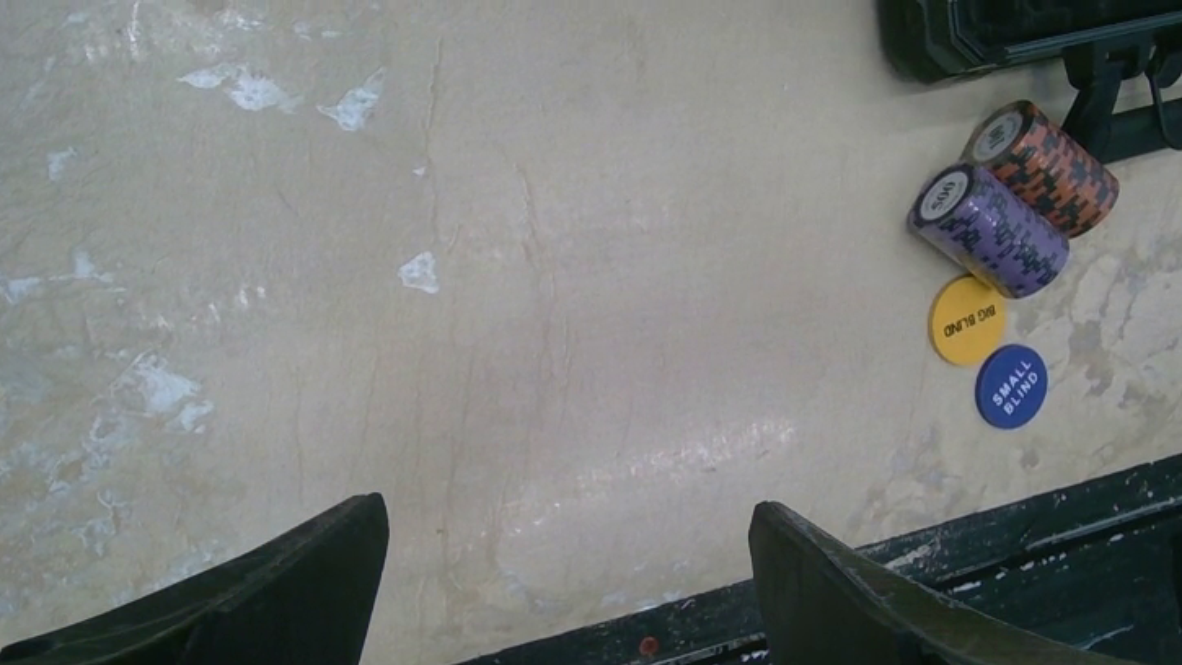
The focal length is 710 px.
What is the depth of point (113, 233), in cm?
26.5
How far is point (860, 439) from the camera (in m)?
0.37
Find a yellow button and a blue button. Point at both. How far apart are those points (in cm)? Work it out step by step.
Yellow button: at (965, 313), depth ≈ 37.7 cm
Blue button: at (1013, 378), depth ≈ 39.2 cm
Gap across the image ≈ 4.9 cm
Depth gap = 39.2 - 37.7 = 1.5 cm
Straight-line distance = √(gap across the image² + depth gap²) = √(4.9² + 1.5²) = 5.1 cm
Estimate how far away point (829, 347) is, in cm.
36.0
